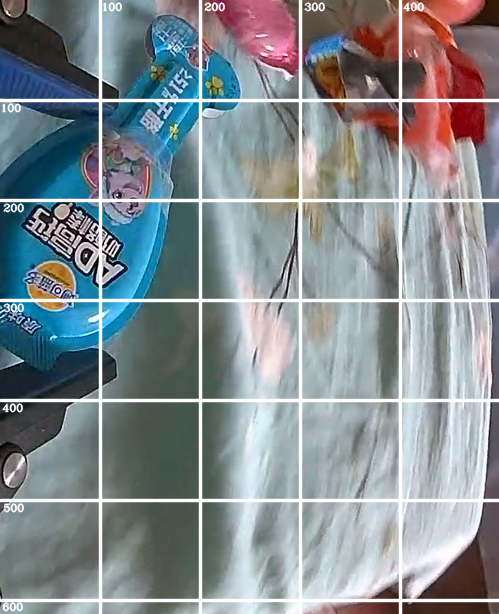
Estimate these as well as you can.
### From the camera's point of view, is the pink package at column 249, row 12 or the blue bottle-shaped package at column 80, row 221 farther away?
the pink package

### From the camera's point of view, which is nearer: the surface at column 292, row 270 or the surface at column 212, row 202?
the surface at column 212, row 202

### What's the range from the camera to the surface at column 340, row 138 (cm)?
24.0 centimetres

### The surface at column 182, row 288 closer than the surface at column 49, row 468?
no

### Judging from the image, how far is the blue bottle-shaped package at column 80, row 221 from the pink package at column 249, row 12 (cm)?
11.8 centimetres

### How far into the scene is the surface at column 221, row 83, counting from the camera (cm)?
13.5 centimetres

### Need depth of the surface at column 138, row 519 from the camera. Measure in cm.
13.8 centimetres

